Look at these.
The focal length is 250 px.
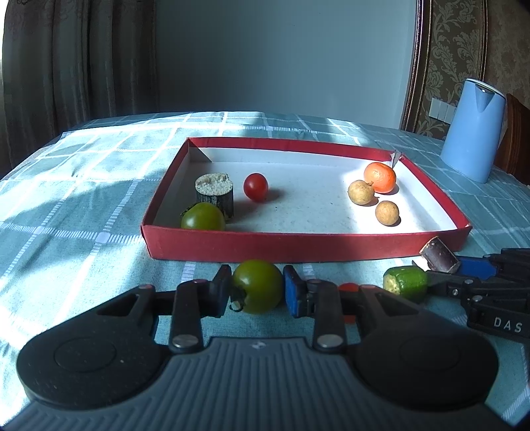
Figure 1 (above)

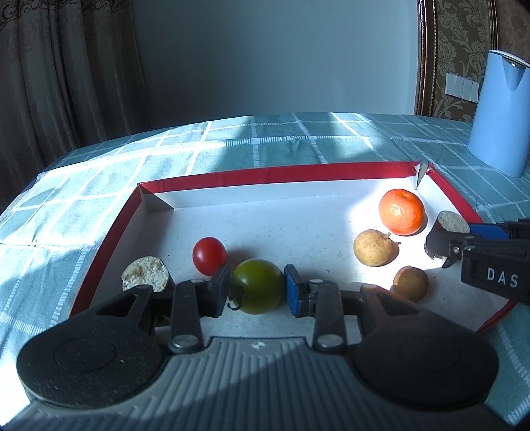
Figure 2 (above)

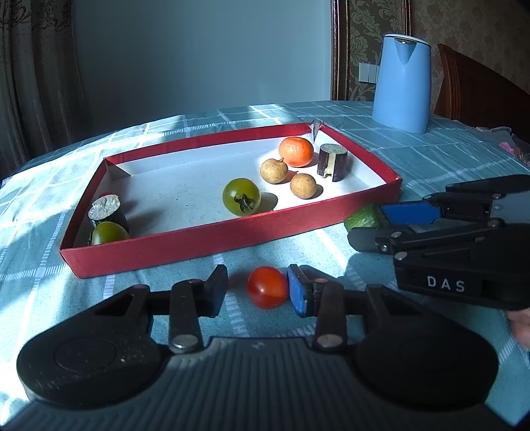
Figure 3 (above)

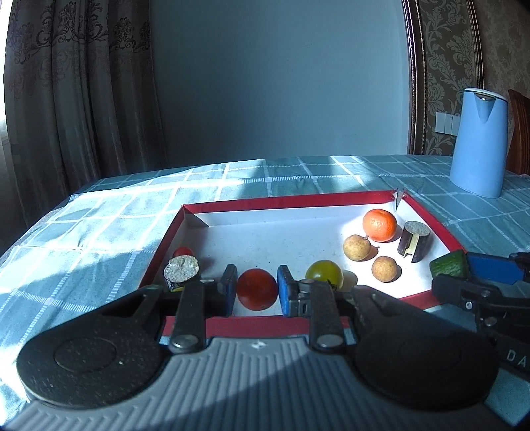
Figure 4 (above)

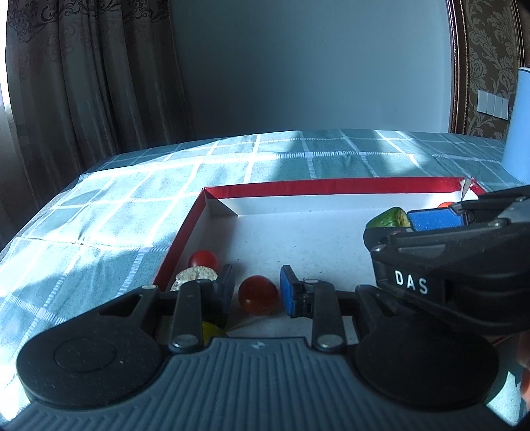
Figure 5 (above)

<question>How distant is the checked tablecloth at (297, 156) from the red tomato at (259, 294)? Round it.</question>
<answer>29 centimeters</answer>
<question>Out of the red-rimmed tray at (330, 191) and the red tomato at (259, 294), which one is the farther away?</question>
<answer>The red-rimmed tray</answer>
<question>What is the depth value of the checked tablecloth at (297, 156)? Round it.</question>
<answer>39 centimeters</answer>
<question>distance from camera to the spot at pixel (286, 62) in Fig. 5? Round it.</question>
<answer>91 centimeters</answer>
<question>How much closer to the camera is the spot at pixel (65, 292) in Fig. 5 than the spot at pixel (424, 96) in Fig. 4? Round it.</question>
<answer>59 centimeters</answer>
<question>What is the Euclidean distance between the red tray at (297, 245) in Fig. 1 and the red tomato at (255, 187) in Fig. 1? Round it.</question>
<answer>9 centimeters</answer>
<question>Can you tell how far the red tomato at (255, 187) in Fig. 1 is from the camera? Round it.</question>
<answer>24 centimeters</answer>
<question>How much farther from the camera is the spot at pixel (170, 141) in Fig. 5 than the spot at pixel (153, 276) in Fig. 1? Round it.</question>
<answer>95 centimeters</answer>
